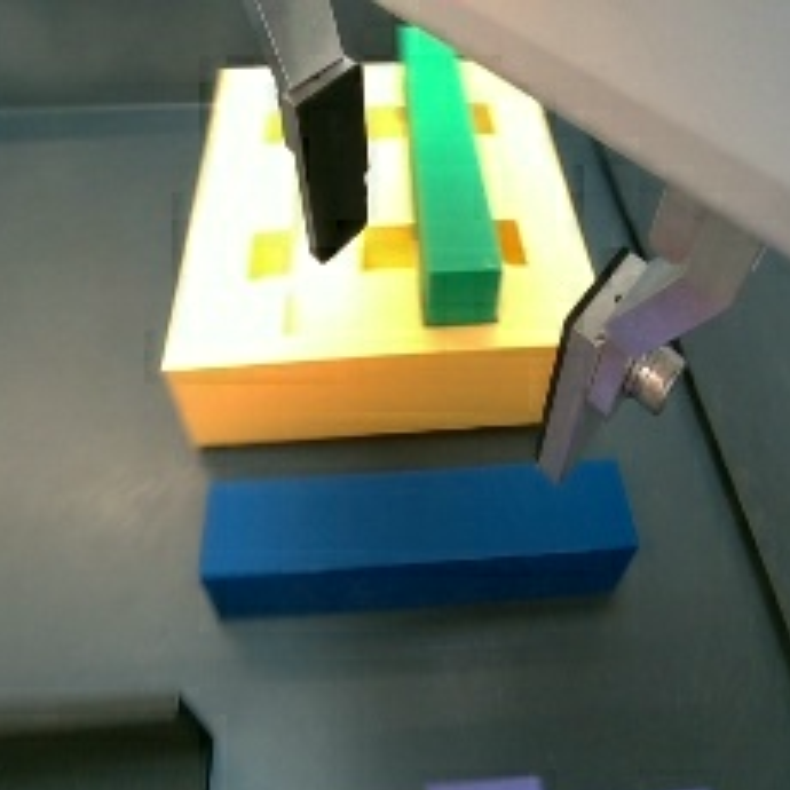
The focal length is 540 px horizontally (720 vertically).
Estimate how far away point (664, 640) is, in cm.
26.2
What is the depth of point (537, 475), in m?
0.259
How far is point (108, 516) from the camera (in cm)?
28.6
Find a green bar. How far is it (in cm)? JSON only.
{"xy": [461, 269], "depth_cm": 26.0}
